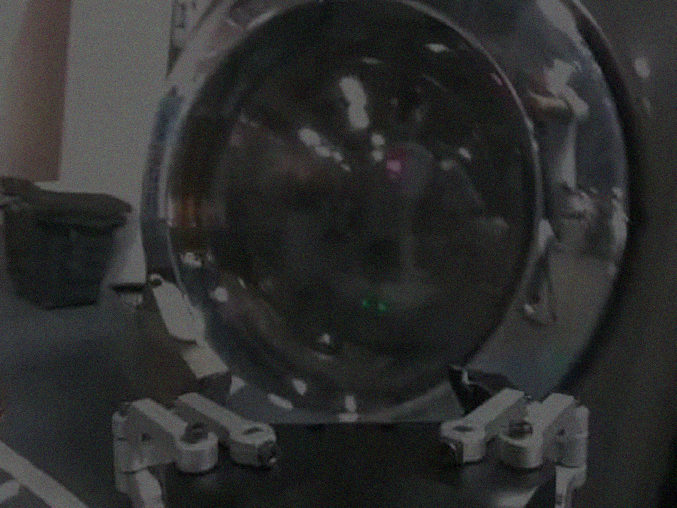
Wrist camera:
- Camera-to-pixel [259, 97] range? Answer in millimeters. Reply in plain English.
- It's roughly 569 mm from the lens.
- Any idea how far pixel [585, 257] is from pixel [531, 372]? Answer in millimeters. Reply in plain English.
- Straight line: 108 mm.
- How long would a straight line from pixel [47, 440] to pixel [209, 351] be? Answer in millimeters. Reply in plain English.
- My estimate is 677 mm.
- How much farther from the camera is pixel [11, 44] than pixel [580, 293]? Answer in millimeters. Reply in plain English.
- About 1142 mm.
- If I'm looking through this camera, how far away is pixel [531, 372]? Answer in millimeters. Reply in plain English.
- Pixel [531, 372] sits about 427 mm away.
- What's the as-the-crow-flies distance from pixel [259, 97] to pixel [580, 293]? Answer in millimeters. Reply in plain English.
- roughly 398 mm
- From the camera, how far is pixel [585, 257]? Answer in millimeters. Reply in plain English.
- Maybe 412 mm.
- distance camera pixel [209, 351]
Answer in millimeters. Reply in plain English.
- Pixel [209, 351] sits about 575 mm away.
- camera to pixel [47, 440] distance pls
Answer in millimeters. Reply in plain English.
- The camera is 988 mm from pixel [47, 440].
